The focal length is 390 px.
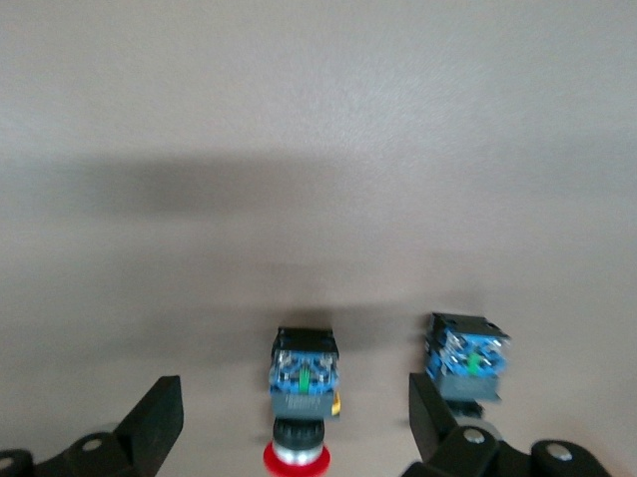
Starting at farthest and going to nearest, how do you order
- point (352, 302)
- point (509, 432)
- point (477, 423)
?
1. point (509, 432)
2. point (352, 302)
3. point (477, 423)

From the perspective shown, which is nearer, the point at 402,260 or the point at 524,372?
the point at 402,260

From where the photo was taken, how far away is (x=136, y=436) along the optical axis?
0.374 ft

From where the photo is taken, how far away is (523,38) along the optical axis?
187mm

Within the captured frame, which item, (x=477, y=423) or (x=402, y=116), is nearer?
(x=477, y=423)

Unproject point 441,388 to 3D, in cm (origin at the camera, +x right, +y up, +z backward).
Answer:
(6.4, -7.9, -20.0)

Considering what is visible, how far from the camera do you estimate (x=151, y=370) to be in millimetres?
218

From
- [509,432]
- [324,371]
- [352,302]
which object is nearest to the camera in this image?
[324,371]

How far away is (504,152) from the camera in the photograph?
200 mm

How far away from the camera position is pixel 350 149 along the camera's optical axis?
0.196 m

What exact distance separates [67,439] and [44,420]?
0.057 ft

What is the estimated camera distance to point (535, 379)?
23.3 centimetres

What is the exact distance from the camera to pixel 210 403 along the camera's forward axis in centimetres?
22.5

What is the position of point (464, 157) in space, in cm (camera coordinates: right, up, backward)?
(7.6, 4.2, -20.0)

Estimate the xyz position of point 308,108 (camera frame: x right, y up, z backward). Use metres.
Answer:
(-0.005, 0.064, -0.190)

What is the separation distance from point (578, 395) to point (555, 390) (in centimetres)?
1.6

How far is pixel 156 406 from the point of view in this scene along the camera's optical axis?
126mm

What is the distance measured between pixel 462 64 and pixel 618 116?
8.8cm

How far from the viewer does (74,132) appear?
188mm

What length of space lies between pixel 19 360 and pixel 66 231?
81 mm

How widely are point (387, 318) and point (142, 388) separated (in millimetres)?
146

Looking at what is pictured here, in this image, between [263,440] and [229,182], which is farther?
[263,440]

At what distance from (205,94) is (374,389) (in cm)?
18.7
